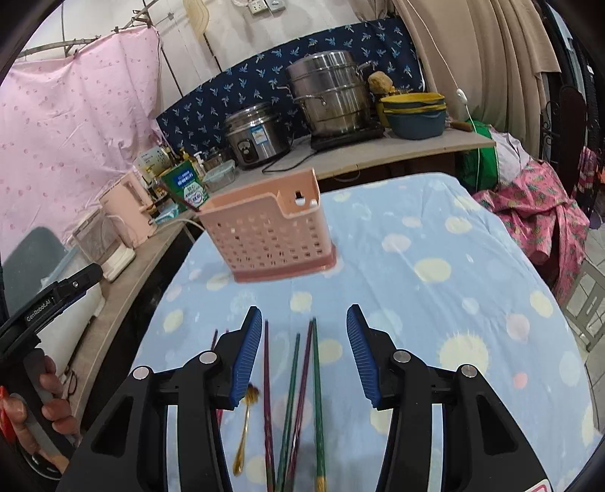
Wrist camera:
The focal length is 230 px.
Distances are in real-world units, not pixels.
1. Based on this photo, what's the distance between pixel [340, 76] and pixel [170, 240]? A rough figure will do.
Approximately 77 centimeters
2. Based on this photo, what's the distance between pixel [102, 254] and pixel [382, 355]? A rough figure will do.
Approximately 98 centimeters
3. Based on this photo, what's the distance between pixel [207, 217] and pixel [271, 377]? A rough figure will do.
Approximately 24 centimeters
